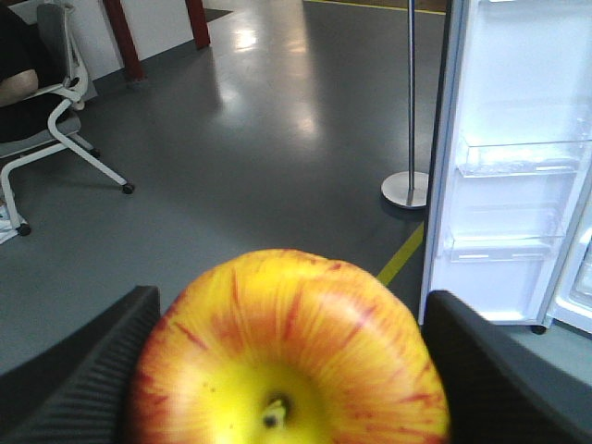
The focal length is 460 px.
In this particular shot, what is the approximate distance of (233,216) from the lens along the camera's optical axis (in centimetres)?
212.2

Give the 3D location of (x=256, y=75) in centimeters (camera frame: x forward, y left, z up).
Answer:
(347.3, 29.3, 100.5)

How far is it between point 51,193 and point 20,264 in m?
0.541

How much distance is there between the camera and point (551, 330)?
146.9cm

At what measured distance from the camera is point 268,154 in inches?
99.69

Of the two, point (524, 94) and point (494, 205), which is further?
point (494, 205)

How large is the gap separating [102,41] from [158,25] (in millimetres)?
489

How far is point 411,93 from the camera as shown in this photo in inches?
70.21

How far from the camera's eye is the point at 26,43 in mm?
1881

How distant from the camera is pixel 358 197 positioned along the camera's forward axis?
2137mm

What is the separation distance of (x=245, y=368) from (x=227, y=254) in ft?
6.056

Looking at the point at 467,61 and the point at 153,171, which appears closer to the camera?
the point at 467,61

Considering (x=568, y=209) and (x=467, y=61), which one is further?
(x=568, y=209)

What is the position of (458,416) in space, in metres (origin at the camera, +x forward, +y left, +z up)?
(0.093, -0.033, -0.042)

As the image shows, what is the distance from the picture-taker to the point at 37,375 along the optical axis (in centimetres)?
7.5

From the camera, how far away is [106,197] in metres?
2.344

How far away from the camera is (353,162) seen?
93.83 inches

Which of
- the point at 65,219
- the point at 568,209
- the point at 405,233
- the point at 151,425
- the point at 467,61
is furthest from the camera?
the point at 65,219

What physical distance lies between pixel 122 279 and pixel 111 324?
1.907 m

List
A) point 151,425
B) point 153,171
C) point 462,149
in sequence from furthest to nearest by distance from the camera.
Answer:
point 153,171 > point 462,149 > point 151,425

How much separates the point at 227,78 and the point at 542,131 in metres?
2.803

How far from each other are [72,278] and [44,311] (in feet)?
0.562

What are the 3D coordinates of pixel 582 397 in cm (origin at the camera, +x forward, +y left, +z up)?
(7.1, -4.4, -2.9)
